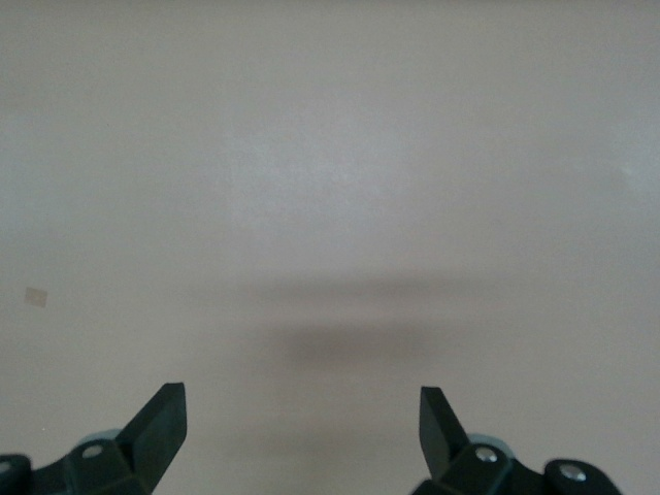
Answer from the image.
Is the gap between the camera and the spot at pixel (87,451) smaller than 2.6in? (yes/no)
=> No
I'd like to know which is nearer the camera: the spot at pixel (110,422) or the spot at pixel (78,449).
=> Closer: the spot at pixel (78,449)
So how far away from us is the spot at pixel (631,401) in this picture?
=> Around 22.6in.
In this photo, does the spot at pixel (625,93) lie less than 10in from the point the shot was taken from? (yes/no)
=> No
